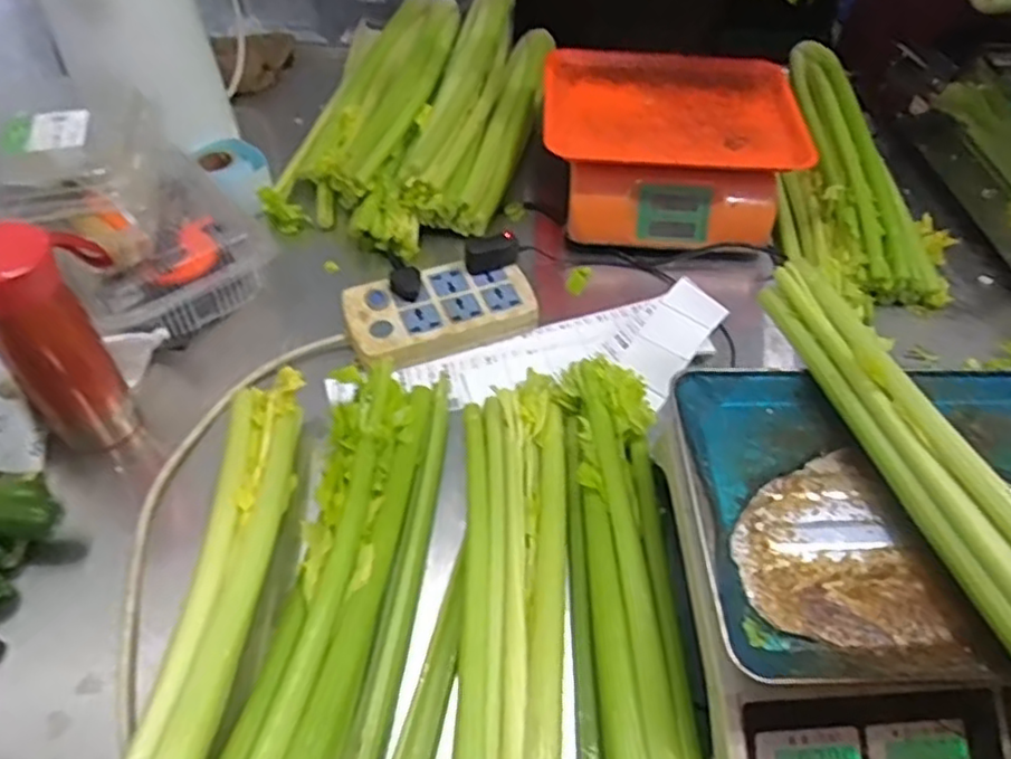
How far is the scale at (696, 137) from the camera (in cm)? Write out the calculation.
Opposite edges: (545, 148), (816, 150)
True size ≈ 33.3 cm
Apparent size = √((816 - 545)² + (150 - 148)²) = 271 px
Focal length ≈ 740 px
Distance = focal length · true size / apparent size = 740 · 33.3 / 271 = 90.9 cm
